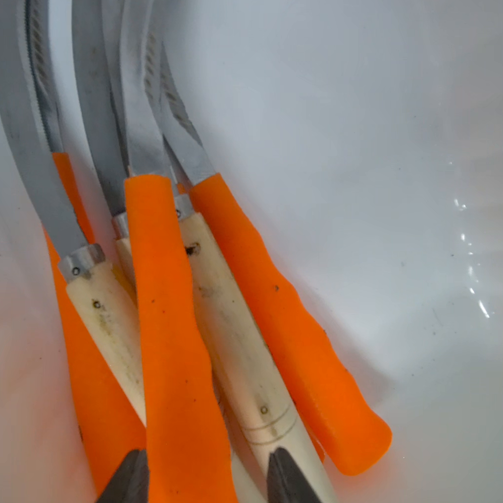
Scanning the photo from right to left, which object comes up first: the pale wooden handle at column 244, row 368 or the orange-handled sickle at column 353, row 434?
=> The orange-handled sickle.
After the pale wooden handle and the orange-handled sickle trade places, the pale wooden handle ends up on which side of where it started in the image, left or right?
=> Right.
